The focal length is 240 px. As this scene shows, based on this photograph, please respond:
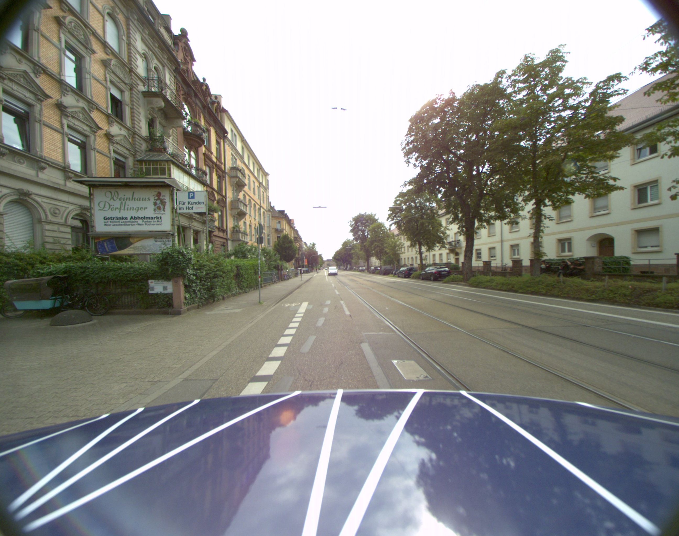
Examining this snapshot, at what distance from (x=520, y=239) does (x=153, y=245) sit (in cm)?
3140

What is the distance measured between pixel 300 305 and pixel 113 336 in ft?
20.3

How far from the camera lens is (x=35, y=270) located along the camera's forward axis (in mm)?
7747

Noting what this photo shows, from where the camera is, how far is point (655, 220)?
15.2 meters

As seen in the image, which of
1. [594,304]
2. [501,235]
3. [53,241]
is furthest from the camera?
[501,235]

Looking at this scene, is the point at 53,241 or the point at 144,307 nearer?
the point at 144,307

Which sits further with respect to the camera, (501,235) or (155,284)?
(501,235)

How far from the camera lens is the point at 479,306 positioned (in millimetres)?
9429

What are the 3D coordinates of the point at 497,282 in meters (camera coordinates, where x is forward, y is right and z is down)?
(14.93, 9.78, 0.72)

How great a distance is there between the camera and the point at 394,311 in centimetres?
879

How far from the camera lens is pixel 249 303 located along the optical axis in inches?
448

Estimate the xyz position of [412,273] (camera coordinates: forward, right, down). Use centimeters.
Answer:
(3033, 915, 36)

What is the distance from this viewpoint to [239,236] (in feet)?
92.6

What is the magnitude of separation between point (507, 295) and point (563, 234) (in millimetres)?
14961

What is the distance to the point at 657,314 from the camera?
7219mm

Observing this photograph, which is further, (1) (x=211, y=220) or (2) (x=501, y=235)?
(2) (x=501, y=235)

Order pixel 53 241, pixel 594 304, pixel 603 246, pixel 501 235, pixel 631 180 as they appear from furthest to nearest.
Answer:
pixel 501 235, pixel 603 246, pixel 631 180, pixel 53 241, pixel 594 304

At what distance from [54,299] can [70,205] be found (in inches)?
223

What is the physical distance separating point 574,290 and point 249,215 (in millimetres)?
35352

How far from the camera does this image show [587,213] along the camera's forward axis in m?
19.1

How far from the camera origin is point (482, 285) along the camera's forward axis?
1552 cm

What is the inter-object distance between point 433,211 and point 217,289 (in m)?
23.2

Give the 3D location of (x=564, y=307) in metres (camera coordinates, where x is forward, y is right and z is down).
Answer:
(8.61, 8.07, 1.33)
